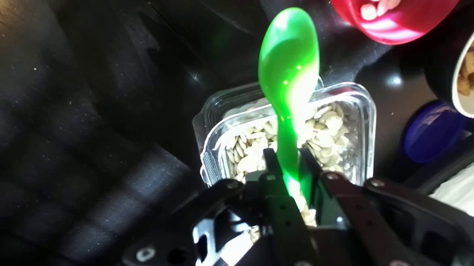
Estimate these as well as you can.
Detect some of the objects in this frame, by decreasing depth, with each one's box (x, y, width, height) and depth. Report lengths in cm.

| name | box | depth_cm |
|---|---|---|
| blue plastic lid | [404, 101, 62, 62] | 35.5 |
| clear plastic container | [193, 82, 183, 104] | 25.2 |
| white object | [360, 3, 17, 18] | 24.8 |
| black and white cup | [424, 8, 50, 110] | 24.3 |
| red bowl | [331, 0, 128, 45] | 24.2 |
| white object | [325, 115, 18, 17] | 23.2 |

